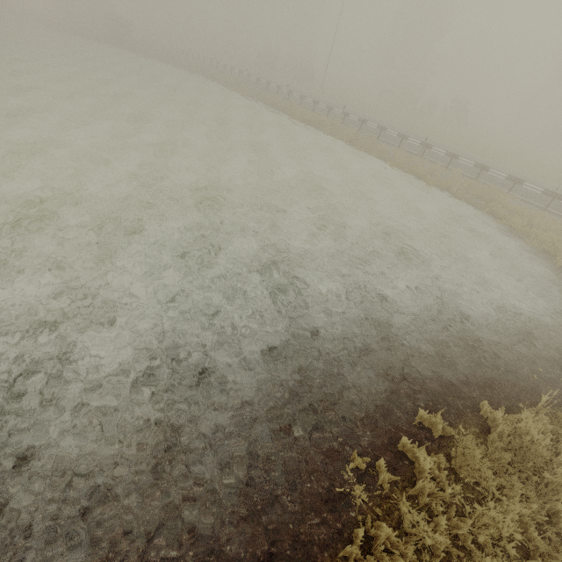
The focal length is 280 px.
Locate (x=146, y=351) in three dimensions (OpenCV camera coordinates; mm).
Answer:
(-2561, 1343, 5340)

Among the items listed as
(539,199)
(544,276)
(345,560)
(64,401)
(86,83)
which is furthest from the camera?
(86,83)

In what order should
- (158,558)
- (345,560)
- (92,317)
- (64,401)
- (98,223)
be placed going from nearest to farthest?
(158,558) → (345,560) → (64,401) → (92,317) → (98,223)

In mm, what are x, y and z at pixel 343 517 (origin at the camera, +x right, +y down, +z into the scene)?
(861, 3244, 3852)

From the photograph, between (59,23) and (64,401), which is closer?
(64,401)

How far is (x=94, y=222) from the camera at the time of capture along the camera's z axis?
8430 millimetres

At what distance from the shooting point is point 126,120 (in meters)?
16.7

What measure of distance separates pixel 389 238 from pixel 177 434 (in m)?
9.52

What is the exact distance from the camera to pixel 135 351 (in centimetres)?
531

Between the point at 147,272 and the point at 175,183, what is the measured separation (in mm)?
5745

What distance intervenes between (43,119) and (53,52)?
77.7 ft

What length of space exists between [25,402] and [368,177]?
17030mm

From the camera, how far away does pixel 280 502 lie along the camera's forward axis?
12.7 ft

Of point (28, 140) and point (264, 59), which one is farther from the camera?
point (264, 59)

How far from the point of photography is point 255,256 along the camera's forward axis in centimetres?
833

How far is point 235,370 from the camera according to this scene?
210 inches

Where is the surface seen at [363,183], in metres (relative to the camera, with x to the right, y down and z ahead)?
(4.53, -5.40, 15.50)

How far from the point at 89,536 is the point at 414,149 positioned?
24937mm

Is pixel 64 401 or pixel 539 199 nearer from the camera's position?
pixel 64 401

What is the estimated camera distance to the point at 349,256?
9219 mm

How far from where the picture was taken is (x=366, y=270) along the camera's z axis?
872cm

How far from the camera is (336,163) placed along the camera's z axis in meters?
17.5
